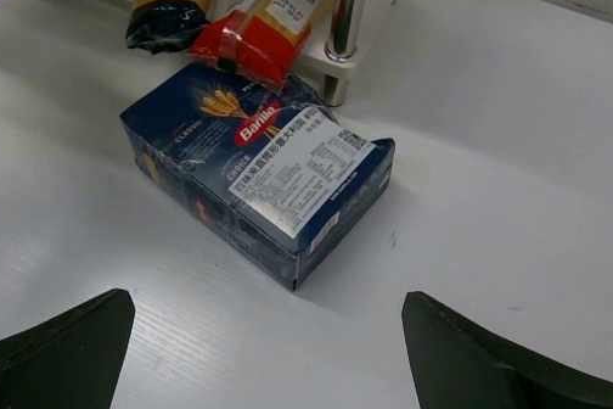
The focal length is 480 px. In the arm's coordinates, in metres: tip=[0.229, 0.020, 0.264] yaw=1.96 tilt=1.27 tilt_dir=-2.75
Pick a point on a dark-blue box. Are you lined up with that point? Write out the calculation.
Dark-blue box: pixel (262, 163)
Going straight down, the gripper lands at: (272, 386)
Gap right in the picture: about -0.011 m
Gap up in the picture: about 0.157 m
Picture right, in the arm's axes = (cos(yaw), sin(yaw)) = (cos(1.96), sin(1.96)) = (-0.379, 0.925)
Picture up, in the arm's axes = (-sin(yaw), cos(yaw)) = (-0.925, -0.379)
Move = gap right * picture right + gap up * picture up = -0.011 * (-0.379, 0.925) + 0.157 * (-0.925, -0.379) = (-0.141, -0.070) m
New position = tip + move = (0.229, 0.020) + (-0.141, -0.070) = (0.088, -0.050) m
Length of the move = sqrt((-0.141)^2 + (-0.070)^2) = 0.157 m
Lined up (within 0.02 m)? 0.157 >= 0.02, so no
